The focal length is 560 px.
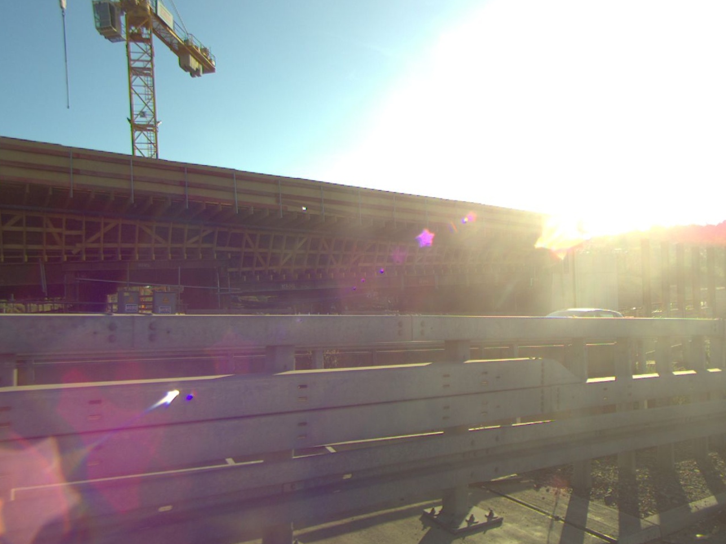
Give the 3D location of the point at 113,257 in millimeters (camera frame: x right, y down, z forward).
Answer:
(-9027, -509, 19485)

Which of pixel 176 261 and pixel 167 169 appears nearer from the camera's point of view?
pixel 167 169

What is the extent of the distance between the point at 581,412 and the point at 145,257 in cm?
1855

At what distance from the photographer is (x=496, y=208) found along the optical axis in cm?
2783

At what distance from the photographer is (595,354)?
1328 centimetres

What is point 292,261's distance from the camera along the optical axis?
80.6 ft

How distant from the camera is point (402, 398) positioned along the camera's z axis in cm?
318

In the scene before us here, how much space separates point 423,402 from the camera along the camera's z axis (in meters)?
3.27

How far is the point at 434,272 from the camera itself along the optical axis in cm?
2824

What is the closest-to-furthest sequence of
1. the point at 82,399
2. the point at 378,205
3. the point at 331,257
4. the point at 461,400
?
the point at 461,400 → the point at 82,399 → the point at 378,205 → the point at 331,257

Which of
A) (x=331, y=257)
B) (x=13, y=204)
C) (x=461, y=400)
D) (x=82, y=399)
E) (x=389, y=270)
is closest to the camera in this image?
(x=461, y=400)

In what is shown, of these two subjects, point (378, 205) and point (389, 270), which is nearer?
point (378, 205)

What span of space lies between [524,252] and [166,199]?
897 inches

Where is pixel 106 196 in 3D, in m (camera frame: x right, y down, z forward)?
(-8.22, -2.33, 17.40)

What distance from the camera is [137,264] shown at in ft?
65.4

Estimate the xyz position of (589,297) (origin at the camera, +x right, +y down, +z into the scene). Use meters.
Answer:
(13.34, 1.51, 33.85)

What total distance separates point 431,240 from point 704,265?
79.3 feet

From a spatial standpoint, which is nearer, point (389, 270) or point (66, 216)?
point (66, 216)

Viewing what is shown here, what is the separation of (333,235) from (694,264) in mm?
27380

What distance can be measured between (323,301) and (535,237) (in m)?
11.7

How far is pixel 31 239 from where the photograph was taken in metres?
20.1

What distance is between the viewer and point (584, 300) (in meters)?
33.7

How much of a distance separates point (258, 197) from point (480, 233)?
1163 cm
